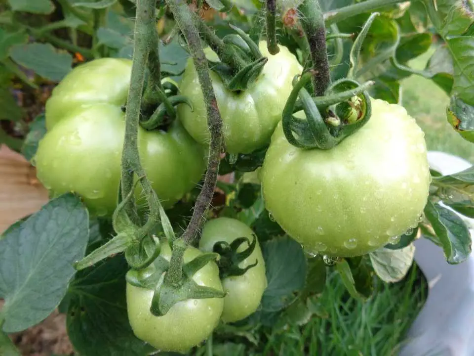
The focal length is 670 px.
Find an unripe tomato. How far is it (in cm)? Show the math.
Location: (350, 185)
Opposite edges: (270, 213), (426, 158)
Apparent size = √((426 - 270)² + (213 - 158)²) = 165 px
Actual size ≈ 6.3 cm
Distance from the camera = focal length · actual size / apparent size = 670 · 6.3 / 165 = 25.6 cm
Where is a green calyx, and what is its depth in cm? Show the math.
Location: (173, 281)
Opposite edges: (129, 282), (223, 292)
Apparent size = √((223 - 129)² + (292 - 282)²) = 95 px
Actual size ≈ 3.9 cm
Distance from the camera = focal length · actual size / apparent size = 670 · 3.9 / 95 = 27.5 cm
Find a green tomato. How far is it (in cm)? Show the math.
Location: (100, 158)
Opposite edges: (36, 153), (204, 164)
Apparent size = √((204 - 36)² + (164 - 153)²) = 168 px
Actual size ≈ 7.7 cm
Distance from the camera = focal length · actual size / apparent size = 670 · 7.7 / 168 = 30.7 cm
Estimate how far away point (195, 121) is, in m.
0.294
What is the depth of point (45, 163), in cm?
31.0
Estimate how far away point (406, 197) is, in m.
0.256
